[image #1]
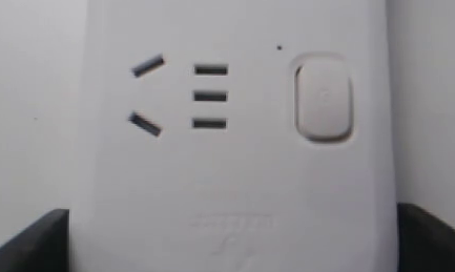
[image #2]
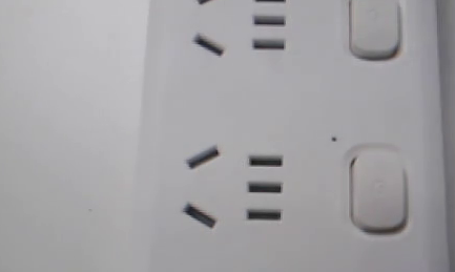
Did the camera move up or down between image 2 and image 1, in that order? Down.
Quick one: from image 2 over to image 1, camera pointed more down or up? Down.
